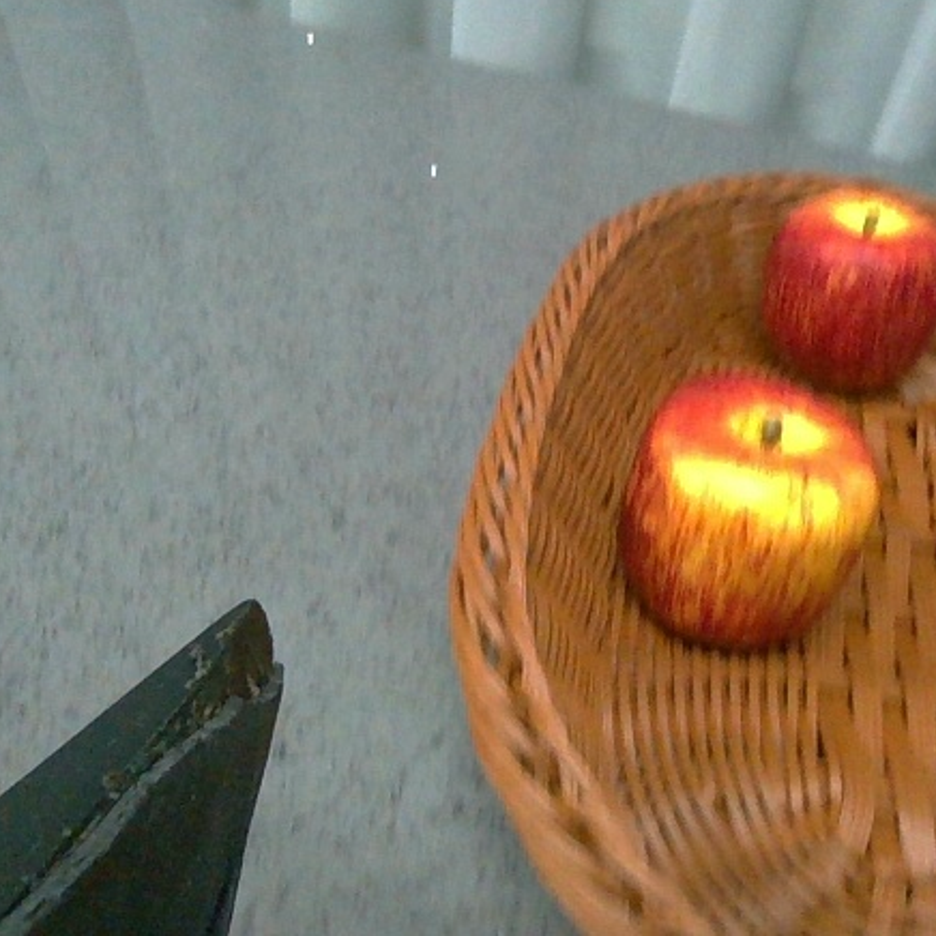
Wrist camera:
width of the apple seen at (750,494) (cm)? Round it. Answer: About 6 cm
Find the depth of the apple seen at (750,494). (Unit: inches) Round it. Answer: About 8 in
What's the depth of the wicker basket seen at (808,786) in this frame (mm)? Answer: About 217 mm
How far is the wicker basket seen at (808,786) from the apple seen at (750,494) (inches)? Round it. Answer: About 3 in
